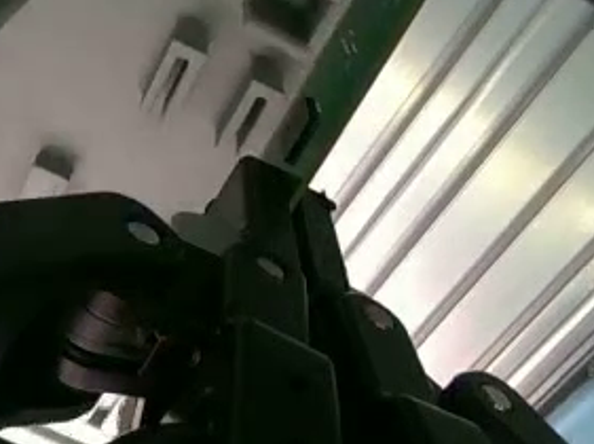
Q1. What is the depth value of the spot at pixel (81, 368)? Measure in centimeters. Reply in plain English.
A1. Relative to the camera, the spot at pixel (81, 368) sits at a depth of 10.7 centimeters.

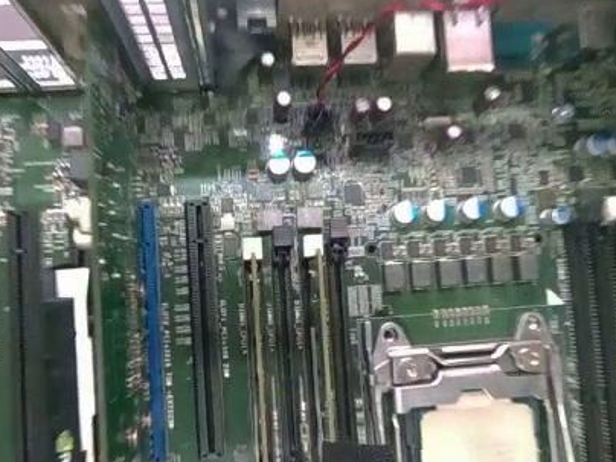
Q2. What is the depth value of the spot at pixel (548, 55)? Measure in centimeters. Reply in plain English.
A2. Relative to the camera, the spot at pixel (548, 55) sits at a depth of 24.0 centimeters.

